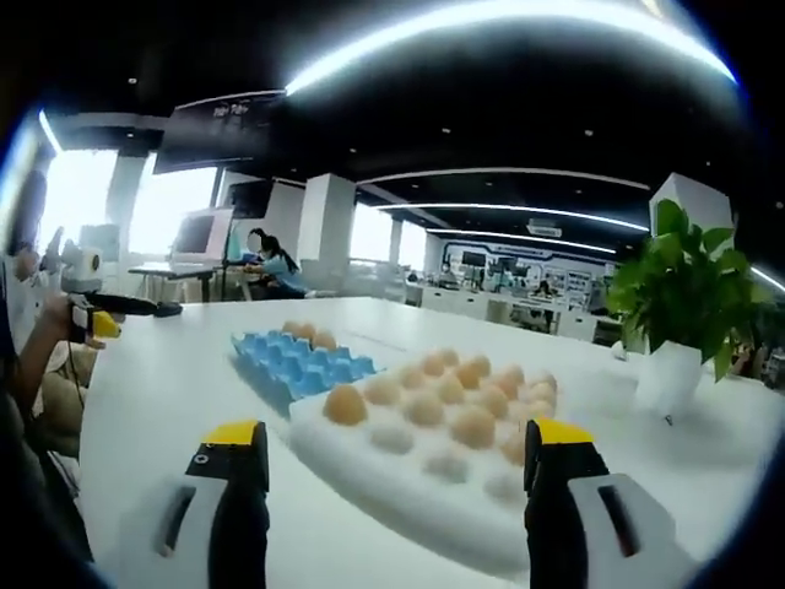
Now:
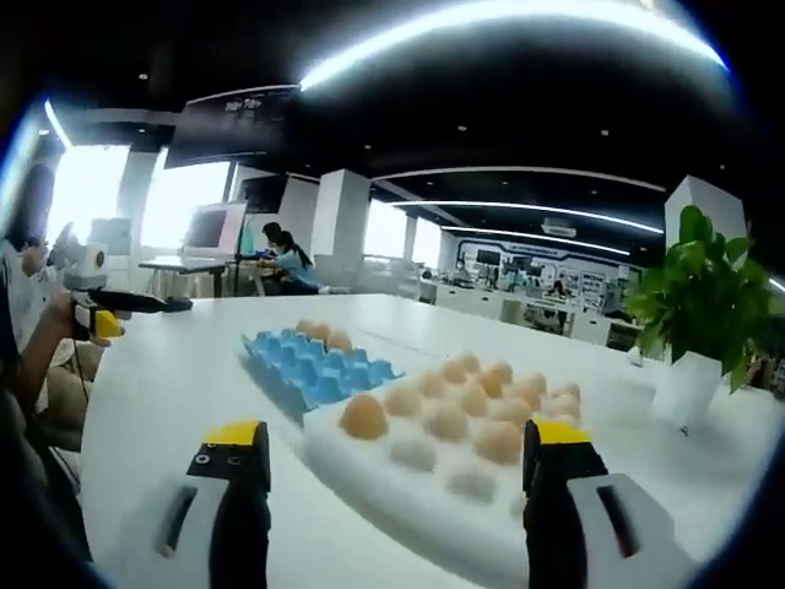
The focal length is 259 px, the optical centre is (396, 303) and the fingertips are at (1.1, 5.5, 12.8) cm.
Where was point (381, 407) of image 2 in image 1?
[361, 396]
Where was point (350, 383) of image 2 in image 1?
[333, 378]
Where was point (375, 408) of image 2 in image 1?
[356, 397]
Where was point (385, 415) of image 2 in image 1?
[365, 403]
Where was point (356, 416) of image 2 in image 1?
[337, 405]
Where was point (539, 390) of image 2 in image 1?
[516, 381]
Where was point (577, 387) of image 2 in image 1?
[553, 377]
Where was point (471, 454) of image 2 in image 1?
[446, 439]
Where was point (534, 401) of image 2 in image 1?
[510, 391]
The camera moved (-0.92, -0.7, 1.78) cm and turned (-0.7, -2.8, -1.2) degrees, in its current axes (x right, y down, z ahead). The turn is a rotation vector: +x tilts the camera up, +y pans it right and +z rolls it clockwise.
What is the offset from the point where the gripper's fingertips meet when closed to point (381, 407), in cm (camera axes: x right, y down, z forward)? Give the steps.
In image 1: (361, 396)
Lens distortion: small
Without the rotation = (361, 396) rotated by (0.7, 2.8, 1.2) degrees = (372, 391)
Parallax in y = 391 - 407 = -16 px
Pixels from centre = 391 - 303 = 88 px
Depth = (focal length · move down - pixels from centre · move ahead) / parallax = (259 · (-0.7) - 88 · 1.78) / (-16) = (-181.3 - 156.64) / (-16) = -337.94 / (-16) = 21.1 cm
Right of the camera ≈ -1.3 cm
Down from the camera ≈ 8.9 cm
Offset = (right, down, depth) - fingertips = (-1.3, 8.9, 21.1) - (1.1, 5.5, 12.8) = (-2.4, 3.4, 8.3) cm
Between the fingers? no
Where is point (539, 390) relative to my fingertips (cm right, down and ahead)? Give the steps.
In image 1: (516, 381)
Lens distortion: too large to triangulate
Estimated depth ≈ 26.1 cm
Right of the camera ≈ 16.9 cm
Down from the camera ≈ 10.3 cm
Offset = (right, down, depth) - fingertips = (16.9, 10.3, 26.1) - (1.1, 5.5, 12.8) = (15.8, 4.8, 13.3) cm
Between the fingers? no
